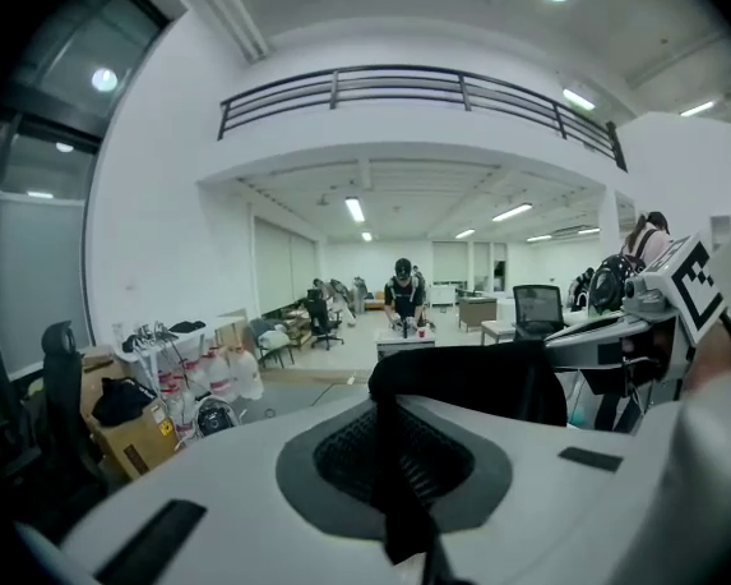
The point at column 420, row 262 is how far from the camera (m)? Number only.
5.30
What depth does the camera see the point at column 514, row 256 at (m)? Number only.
4.68
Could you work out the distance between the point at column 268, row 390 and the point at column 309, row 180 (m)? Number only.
2.91
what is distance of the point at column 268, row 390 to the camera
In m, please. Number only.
1.80
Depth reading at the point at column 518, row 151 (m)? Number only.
1.48
